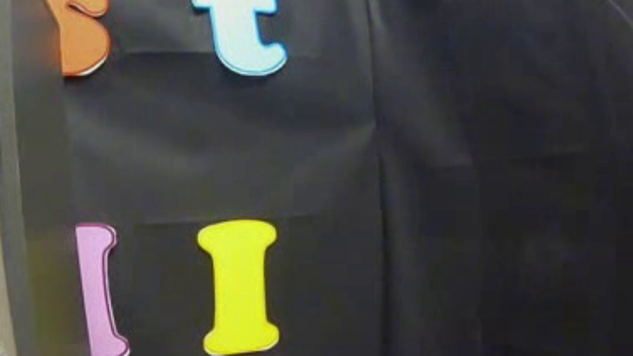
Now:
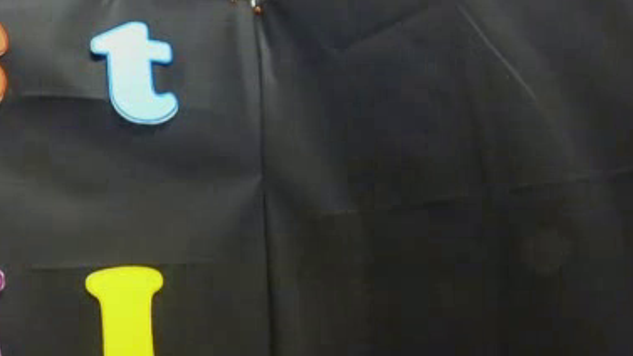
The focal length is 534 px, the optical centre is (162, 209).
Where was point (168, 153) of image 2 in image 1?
[278, 104]
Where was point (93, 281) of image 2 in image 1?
[205, 235]
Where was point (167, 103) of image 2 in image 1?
[274, 53]
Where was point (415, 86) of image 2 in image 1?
[527, 33]
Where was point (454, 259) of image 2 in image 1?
[570, 219]
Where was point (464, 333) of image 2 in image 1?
[577, 298]
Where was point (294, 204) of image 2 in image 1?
[410, 156]
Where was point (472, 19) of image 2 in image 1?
out of view
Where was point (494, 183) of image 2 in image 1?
[610, 139]
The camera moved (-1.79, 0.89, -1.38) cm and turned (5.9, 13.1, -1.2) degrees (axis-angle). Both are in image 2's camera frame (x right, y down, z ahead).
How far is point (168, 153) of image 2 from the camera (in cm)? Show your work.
Same point in image 1: (278, 104)
Lens distortion: too large to triangulate
Estimated depth ≈ 116.9 cm
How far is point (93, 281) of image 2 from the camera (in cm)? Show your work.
Same point in image 1: (205, 235)
Lens distortion: too large to triangulate
Estimated depth ≈ 106.7 cm
